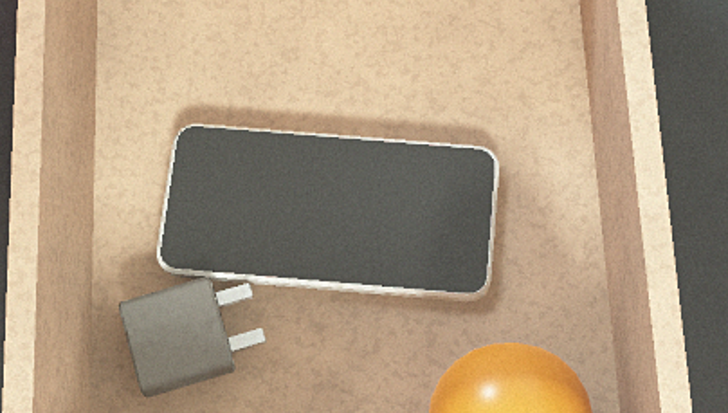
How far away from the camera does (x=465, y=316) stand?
76.8 cm

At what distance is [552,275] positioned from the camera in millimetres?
774

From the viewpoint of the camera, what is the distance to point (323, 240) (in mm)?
774

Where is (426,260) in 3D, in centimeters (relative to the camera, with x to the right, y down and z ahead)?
(2.8, 2.5, 76.9)

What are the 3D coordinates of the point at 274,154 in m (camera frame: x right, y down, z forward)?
(-0.042, -0.025, 0.789)

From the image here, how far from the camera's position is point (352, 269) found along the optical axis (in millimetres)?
769

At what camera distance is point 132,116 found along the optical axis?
2.645 feet

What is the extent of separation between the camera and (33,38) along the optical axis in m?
0.692

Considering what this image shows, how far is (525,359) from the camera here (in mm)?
693

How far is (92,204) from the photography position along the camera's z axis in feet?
2.589

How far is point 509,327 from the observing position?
76.6cm
